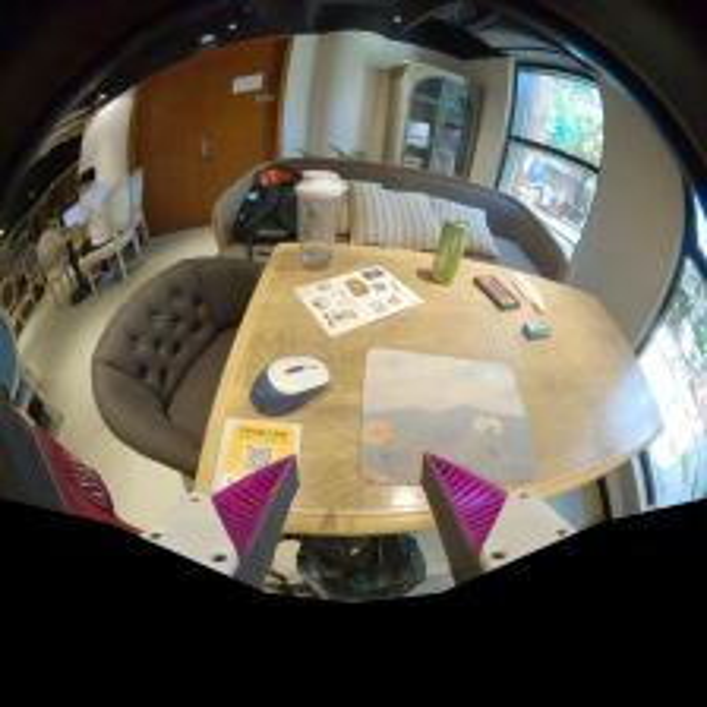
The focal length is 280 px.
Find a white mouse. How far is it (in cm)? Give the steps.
Location: (298, 374)
Edges: (255, 407), (318, 360)
Size in the image = √((318 − 255)² + (407 − 360)²) = 79 px
True size ≈ 10.6 cm
Depth = focal length × true size / size in the image = 280 × 10.6 / 79 = 37.6 cm
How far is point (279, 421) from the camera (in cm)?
33.6
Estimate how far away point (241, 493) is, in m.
0.103
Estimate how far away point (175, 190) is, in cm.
227.5
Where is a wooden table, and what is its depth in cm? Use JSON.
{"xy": [475, 332], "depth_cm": 49.1}
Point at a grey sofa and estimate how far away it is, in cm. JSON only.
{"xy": [165, 342], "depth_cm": 62.8}
